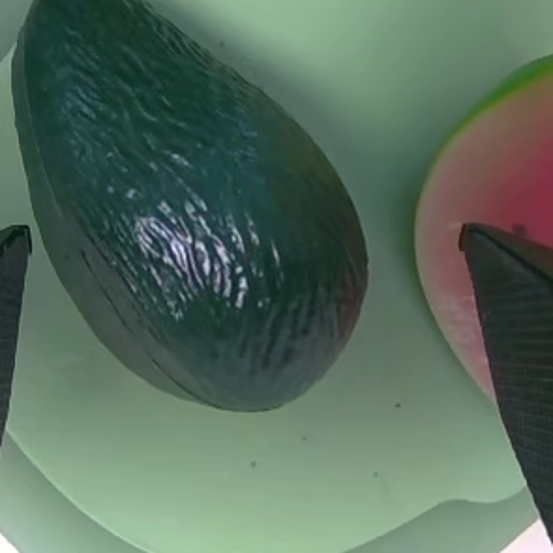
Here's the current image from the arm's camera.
**Question:** To grasp the avocado at (180, 242), what opening width is needed in cm?
**Answer:** 5.5

**Question:** Before I go further, how long is the avocado at (180, 242) in cm?
**Answer:** 8.9

**Question:** What's the depth to the avocado at (180, 242) in cm?
**Answer:** 13.1

